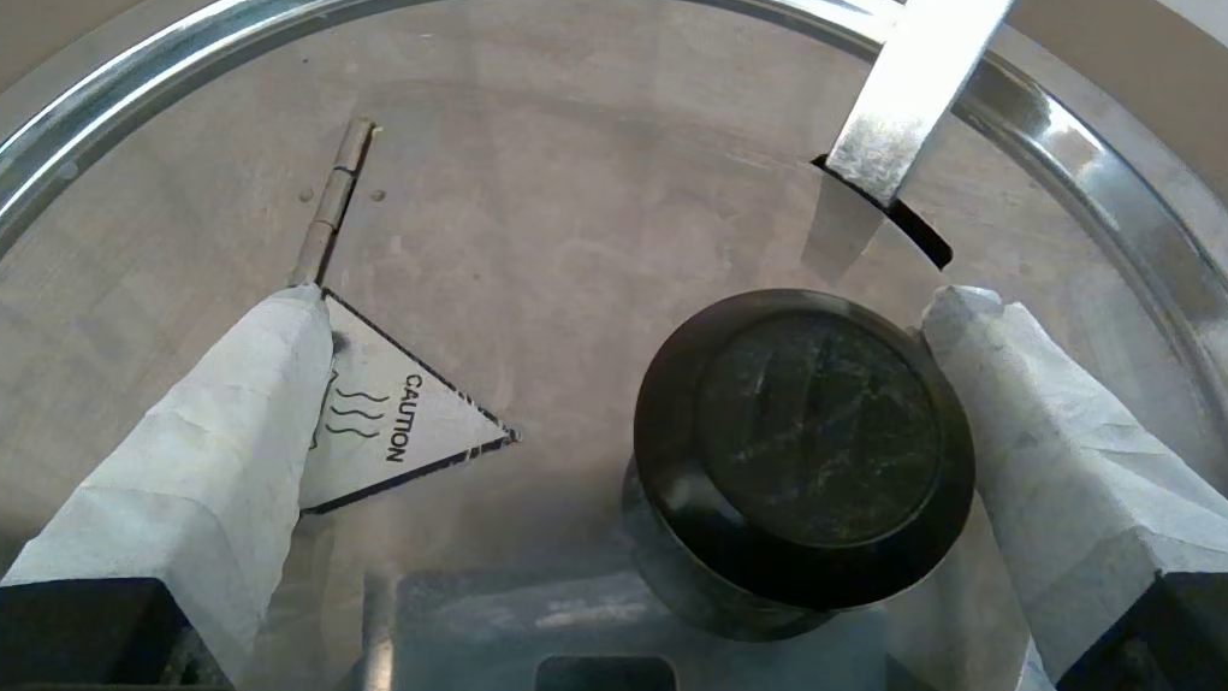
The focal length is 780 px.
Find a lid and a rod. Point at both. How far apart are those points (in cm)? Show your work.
Lid: at (562, 183), depth ≈ 15.0 cm
Rod: at (921, 65), depth ≈ 13.4 cm
Offset across the image ≈ 6.5 cm
Depth offset = 15.0 - 13.4 = 1.6 cm
Distance = sqrt(offset across the image^2 + depth offset^2) = sqrt(6.5^2 + 1.6^2) = 6.7 cm
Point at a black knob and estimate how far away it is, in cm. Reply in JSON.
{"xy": [808, 454], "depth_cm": 9.6}
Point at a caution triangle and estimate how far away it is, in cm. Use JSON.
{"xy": [404, 431], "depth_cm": 12.6}
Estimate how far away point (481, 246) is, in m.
0.143
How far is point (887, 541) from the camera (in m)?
0.093
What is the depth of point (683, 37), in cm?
16.7
